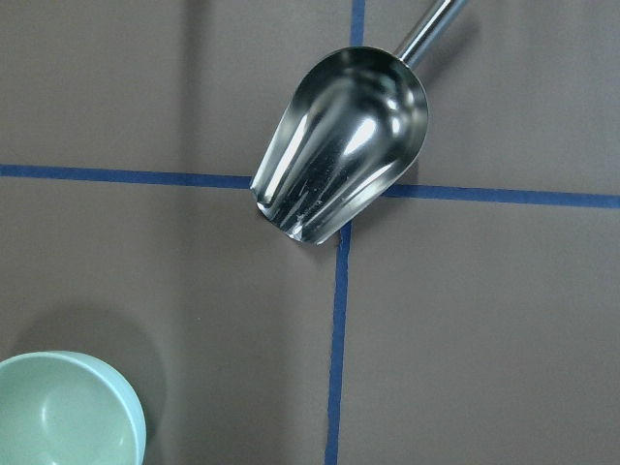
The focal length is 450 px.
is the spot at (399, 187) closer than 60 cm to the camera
yes
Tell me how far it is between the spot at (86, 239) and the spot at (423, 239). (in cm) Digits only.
27.3
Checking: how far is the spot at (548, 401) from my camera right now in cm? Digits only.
34.3
